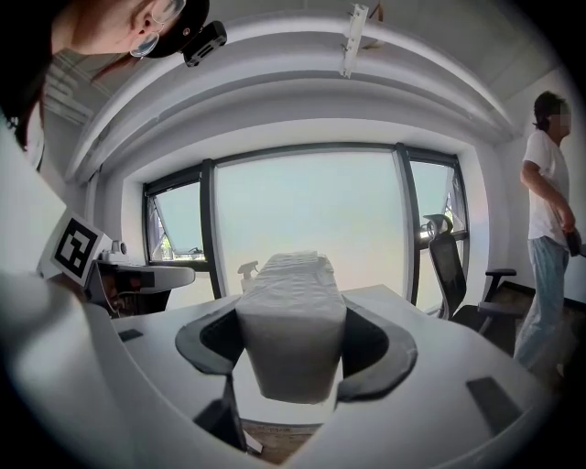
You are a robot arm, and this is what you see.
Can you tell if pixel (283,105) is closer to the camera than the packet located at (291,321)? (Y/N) N
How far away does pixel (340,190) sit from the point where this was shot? Looks like 0.999 m.
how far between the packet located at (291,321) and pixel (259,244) Just about 1.012 m.
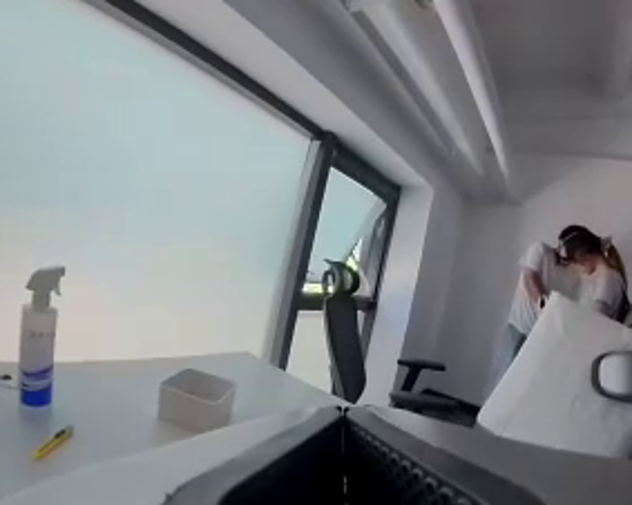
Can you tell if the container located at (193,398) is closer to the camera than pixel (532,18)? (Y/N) Y
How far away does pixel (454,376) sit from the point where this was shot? Looks like 2.661 m.
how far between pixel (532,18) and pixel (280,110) Just about 2.020 m.
